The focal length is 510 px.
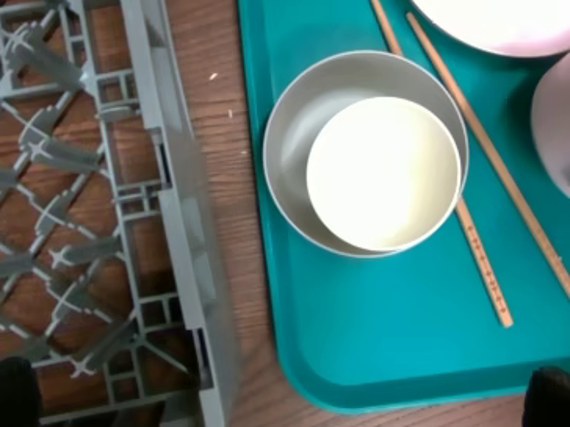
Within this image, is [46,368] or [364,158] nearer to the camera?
[364,158]

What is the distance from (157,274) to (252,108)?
0.122 m

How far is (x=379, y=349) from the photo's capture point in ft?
1.122

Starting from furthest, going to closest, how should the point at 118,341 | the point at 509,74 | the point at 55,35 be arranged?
the point at 509,74, the point at 55,35, the point at 118,341

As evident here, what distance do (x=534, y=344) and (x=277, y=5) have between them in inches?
11.37

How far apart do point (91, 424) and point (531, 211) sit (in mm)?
313

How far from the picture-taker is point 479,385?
33.7 centimetres

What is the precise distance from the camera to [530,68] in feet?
1.137

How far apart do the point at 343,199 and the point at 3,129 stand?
0.737 feet

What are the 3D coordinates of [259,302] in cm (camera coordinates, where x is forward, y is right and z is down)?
(33.9, -1.7, 5.9)

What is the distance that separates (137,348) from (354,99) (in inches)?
8.12

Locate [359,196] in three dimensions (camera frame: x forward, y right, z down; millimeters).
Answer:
(253, 37, -9)

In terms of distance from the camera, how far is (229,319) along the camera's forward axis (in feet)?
1.016

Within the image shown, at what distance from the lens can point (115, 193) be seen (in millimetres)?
314

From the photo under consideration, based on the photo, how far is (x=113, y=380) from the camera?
315mm

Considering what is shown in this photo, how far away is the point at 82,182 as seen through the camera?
1.042ft

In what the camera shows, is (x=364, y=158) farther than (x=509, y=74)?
No

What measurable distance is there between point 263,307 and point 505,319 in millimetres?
163

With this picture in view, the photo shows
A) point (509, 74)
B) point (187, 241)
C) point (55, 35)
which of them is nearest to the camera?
point (187, 241)

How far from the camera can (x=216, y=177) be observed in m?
0.336

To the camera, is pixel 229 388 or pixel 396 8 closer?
pixel 229 388

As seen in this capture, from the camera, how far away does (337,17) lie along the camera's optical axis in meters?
0.338

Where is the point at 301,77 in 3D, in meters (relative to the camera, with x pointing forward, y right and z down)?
(0.289, 0.009, -0.078)
